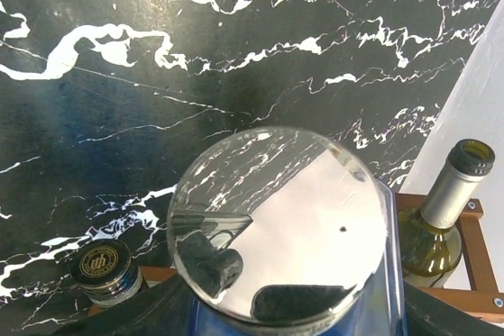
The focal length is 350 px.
Operator: Edge to edge, how wide is the black cap at column 471, row 156, in mm?
Robot: 28 mm
Operator: How far into the scene is the wine bottle at column 429, row 237, counting from the camera, in mm?
Robot: 291 mm
